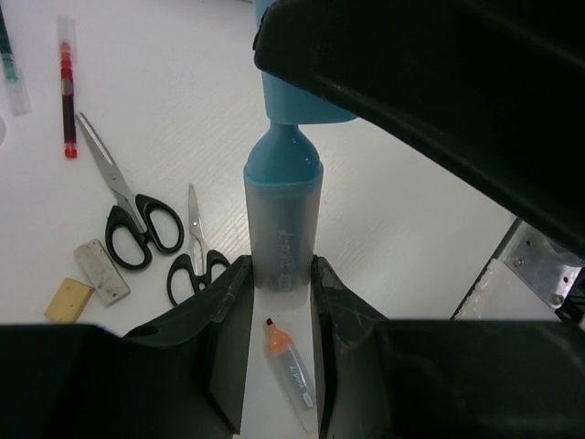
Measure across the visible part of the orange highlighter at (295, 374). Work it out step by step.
Real size ≈ 2.4 cm
Edges: (281, 381), (306, 369)
Size in the image = √((306 - 281)² + (381 - 369)²) = 28 px
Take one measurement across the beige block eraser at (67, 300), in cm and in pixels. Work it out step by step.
Real size ≈ 2.4 cm
Edges: (55, 294), (82, 309)
Size in the image = √((82 - 55)² + (309 - 294)²) = 31 px
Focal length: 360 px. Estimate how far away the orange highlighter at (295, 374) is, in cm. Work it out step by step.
Depth = focal length · real size / size in the image = 360 · 2.4 / 28 = 30.9 cm
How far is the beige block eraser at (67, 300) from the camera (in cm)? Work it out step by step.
Depth = focal length · real size / size in the image = 360 · 2.4 / 31 = 27.9 cm
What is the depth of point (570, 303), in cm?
40.0
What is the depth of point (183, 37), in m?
0.366
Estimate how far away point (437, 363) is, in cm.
3.1
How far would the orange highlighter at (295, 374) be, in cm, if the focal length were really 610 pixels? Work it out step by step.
Depth = focal length · real size / size in the image = 610 · 2.4 / 28 = 52.3 cm
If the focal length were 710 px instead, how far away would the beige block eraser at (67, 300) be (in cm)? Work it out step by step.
Depth = focal length · real size / size in the image = 710 · 2.4 / 31 = 55.0 cm
